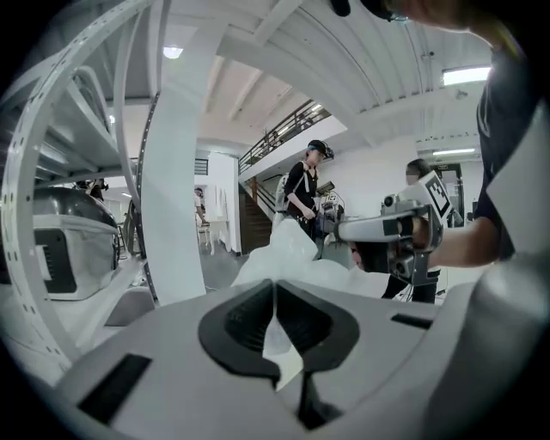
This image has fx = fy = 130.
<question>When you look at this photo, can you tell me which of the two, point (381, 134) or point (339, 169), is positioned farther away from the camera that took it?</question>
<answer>Point (339, 169).</answer>
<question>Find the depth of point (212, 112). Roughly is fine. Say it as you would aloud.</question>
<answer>Sixteen feet.</answer>
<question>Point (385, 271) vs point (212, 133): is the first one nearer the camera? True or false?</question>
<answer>True.</answer>
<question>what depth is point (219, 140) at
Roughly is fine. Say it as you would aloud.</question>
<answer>Eighteen feet.</answer>
